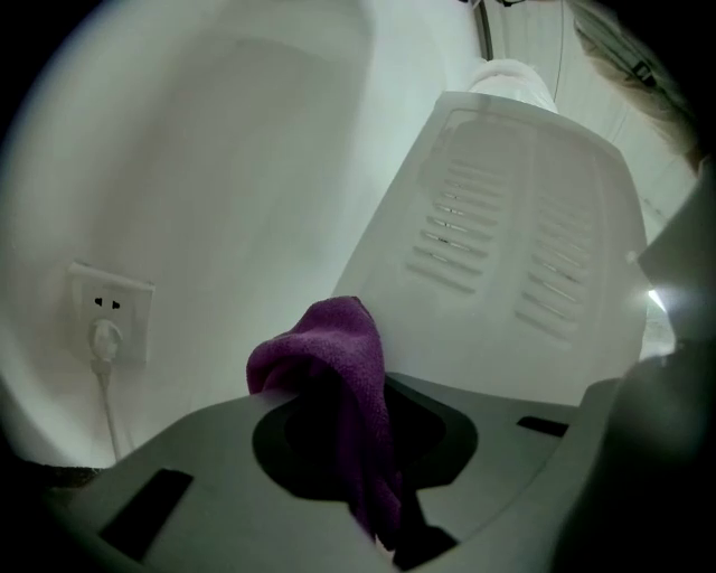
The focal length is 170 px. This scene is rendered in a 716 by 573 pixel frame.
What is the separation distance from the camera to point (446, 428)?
0.172 feet

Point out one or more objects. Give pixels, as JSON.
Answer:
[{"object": "wall socket", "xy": [106, 319]}, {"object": "white water dispenser", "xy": [526, 247]}, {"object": "purple cloth", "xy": [337, 359]}]

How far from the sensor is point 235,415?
0.052m

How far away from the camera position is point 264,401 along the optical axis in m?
0.062

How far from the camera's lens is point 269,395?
6.6 cm
